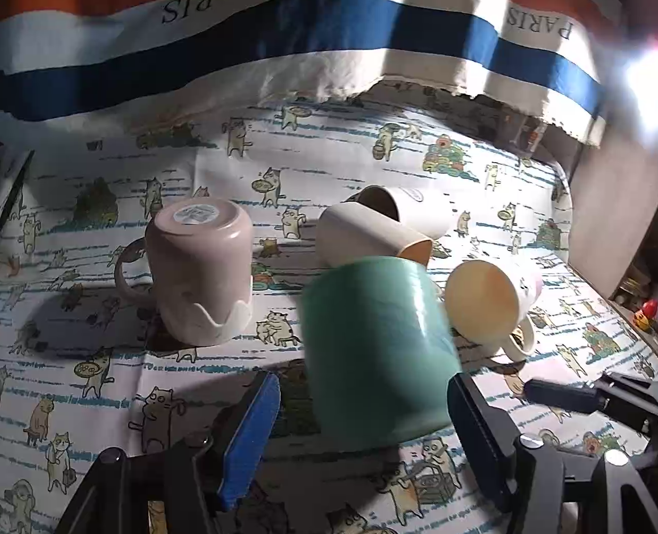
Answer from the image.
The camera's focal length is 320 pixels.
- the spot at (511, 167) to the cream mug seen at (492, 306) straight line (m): 0.34
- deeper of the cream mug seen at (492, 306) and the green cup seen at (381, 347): cream mug
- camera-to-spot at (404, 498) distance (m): 0.15
